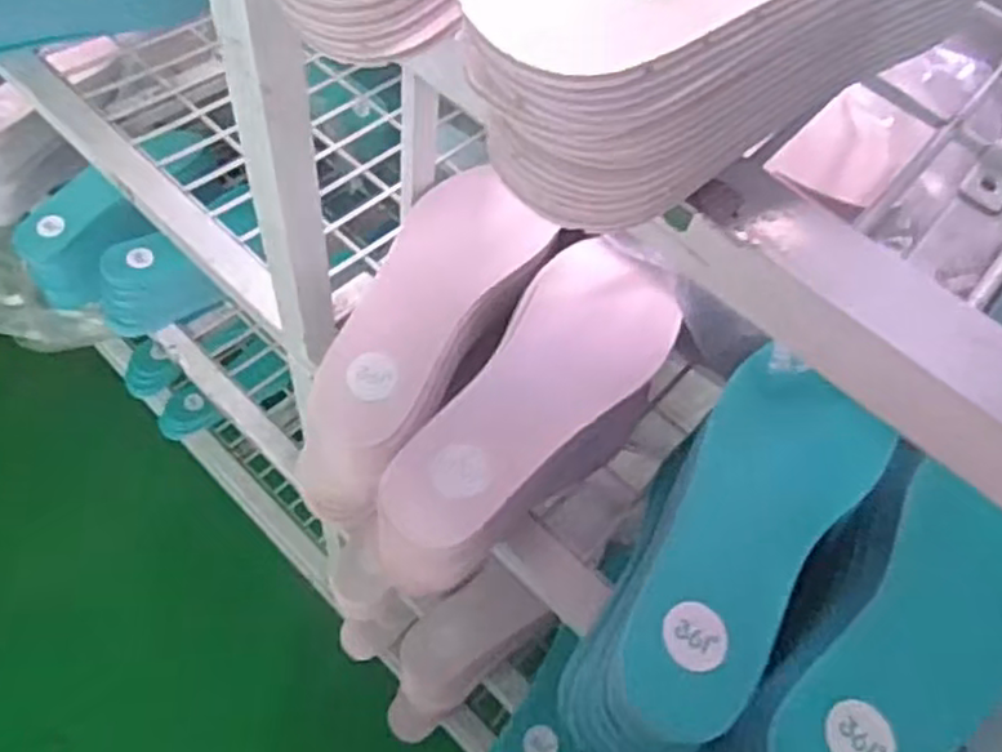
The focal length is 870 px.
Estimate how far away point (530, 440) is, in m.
0.454
